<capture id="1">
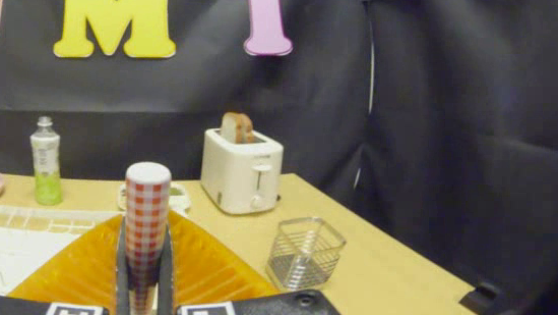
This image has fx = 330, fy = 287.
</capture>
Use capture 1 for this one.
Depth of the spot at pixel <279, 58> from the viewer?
98.3 cm
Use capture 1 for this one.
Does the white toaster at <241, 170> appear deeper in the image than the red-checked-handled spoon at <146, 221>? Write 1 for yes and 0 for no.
1
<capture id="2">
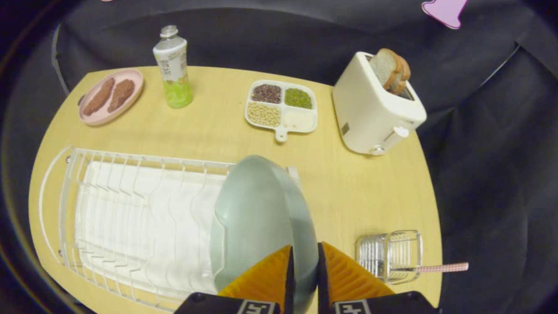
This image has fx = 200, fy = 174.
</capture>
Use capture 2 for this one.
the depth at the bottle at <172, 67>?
29.7 cm
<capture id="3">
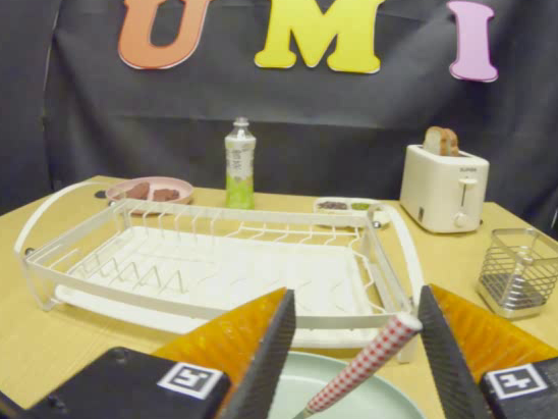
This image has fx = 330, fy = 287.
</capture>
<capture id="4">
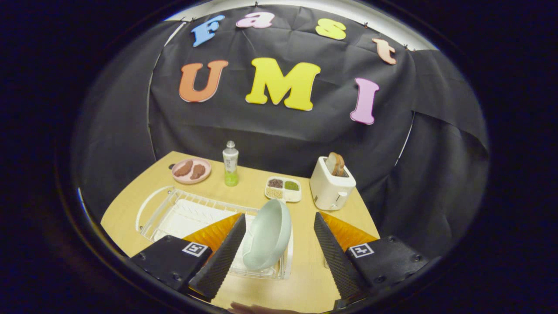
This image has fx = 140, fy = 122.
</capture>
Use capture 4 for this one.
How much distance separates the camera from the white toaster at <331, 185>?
46.6 cm
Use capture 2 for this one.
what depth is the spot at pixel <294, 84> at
50.3 cm
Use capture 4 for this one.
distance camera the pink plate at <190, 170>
57.8 cm
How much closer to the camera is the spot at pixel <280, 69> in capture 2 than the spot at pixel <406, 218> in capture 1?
40.8 cm
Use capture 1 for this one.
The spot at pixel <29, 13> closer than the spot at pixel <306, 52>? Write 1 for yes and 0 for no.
1
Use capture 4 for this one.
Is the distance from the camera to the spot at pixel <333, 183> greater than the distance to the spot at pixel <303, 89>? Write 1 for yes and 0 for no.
0
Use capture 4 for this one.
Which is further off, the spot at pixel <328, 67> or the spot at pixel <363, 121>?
The spot at pixel <363, 121>
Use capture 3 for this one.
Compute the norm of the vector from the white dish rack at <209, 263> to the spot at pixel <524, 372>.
41.3 cm
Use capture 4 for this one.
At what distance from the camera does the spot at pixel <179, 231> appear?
28.4 cm
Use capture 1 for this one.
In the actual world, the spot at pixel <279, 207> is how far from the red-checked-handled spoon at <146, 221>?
64.7 cm
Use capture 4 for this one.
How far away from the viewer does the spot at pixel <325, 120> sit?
67.8 cm
